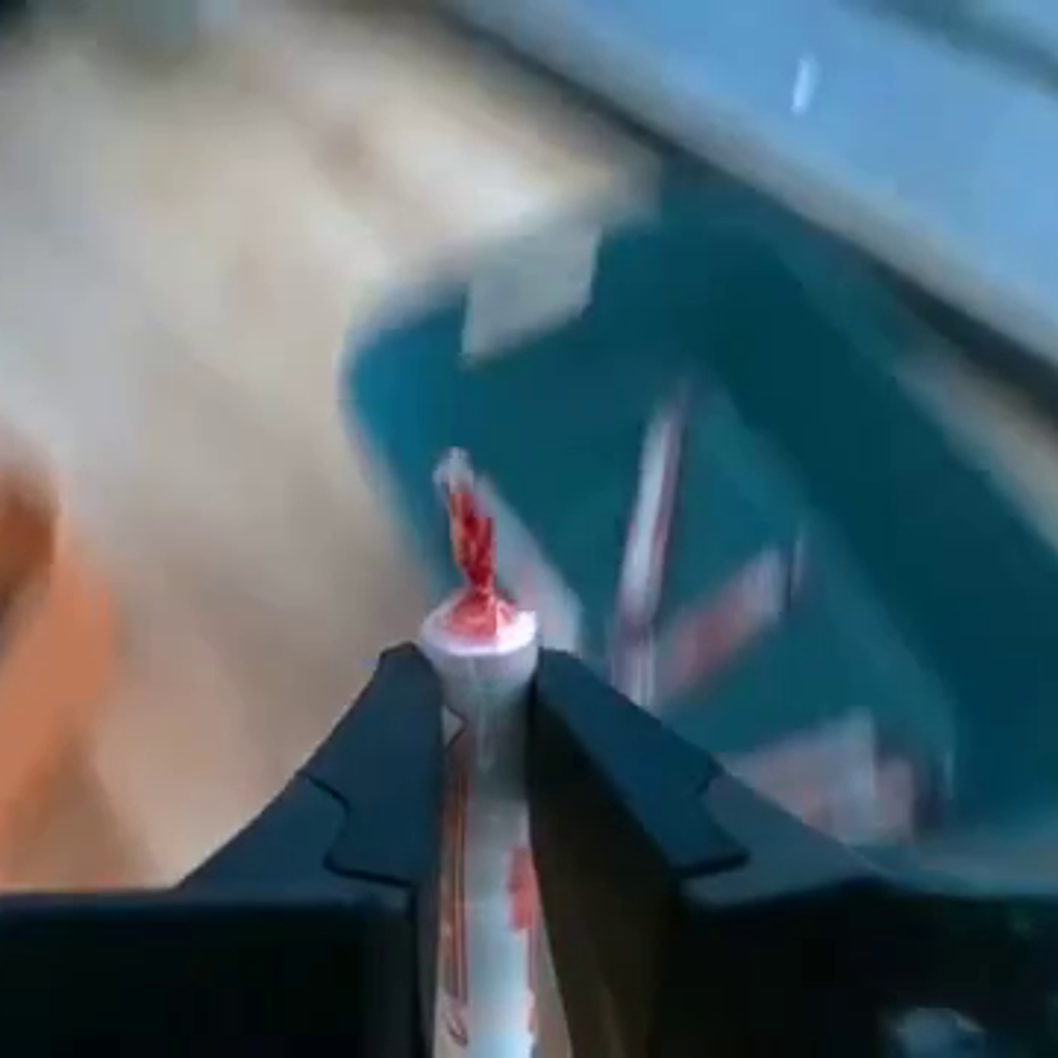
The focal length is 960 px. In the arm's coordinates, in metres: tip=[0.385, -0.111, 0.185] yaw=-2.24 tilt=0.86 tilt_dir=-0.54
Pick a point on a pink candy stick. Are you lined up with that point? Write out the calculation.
Pink candy stick: pixel (465, 636)
Where the gripper would land if lowered straight down: (490, 693)
Error right in the image ≈ -0.002 m
Error up in the image ≈ 0.001 m
Image right, in the arm's axes = (cos(yaw), sin(yaw)) = (cos(-2.24), sin(-2.24)) = (-0.620, -0.784)
Image up, in the arm's axes = (-sin(yaw), cos(yaw)) = (0.784, -0.620)
Move = error right · image right + error up · image up = -0.002 · (-0.620, -0.784) + 0.001 · (0.784, -0.620) = (0.002, 0.001) m
New position = tip + move = (0.385, -0.111) + (0.002, 0.001) = (0.387, -0.110) m
Length of the move = √(0.002² + 0.001²) = 0.002 m
Lined up (within 0.02 m)? 0.002 < 0.02, so yes
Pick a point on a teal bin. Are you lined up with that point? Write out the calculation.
Teal bin: pixel (777, 559)
Where the gripper would land if lowered straight down: (490, 693)
Error right in the image ≈ 0.087 m
Error up in the image ≈ 0.104 m
Image right, in the arm's axes = (cos(yaw), sin(yaw)) = (cos(-2.24), sin(-2.24)) = (-0.620, -0.784)
Image up, in the arm's axes = (-sin(yaw), cos(yaw)) = (0.784, -0.620)
Move = error right · image right + error up · image up = 0.087 · (-0.620, -0.784) + 0.104 · (0.784, -0.620) = (0.028, -0.133) m
New position = tip + move = (0.385, -0.111) + (0.028, -0.133) = (0.413, -0.244) m
Length of the move = √(0.028² + (-0.133)²) = 0.136 m
Lined up (within 0.02 m)? 0.136 ≥ 0.02, so no
